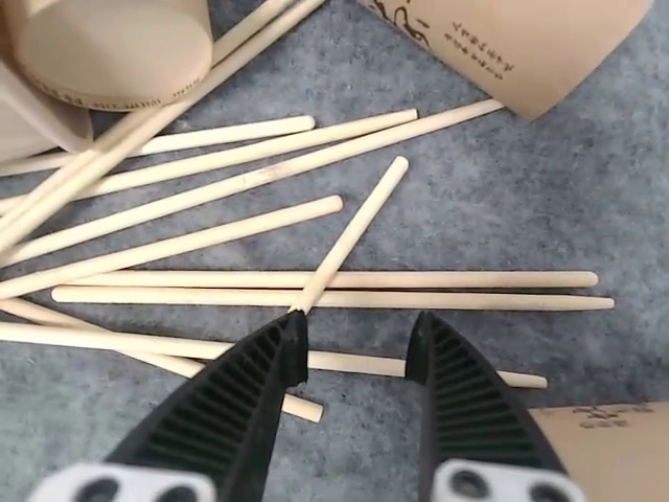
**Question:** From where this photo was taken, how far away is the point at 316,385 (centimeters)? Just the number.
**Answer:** 16.1

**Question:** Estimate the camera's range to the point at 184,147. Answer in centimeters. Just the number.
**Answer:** 17.3

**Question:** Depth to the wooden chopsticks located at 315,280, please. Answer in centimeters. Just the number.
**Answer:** 16.0

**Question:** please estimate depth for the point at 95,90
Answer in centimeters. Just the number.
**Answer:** 15.1

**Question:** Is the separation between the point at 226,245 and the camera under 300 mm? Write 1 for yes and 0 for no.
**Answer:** 1

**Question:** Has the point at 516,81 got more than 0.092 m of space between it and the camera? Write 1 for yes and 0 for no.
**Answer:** 1

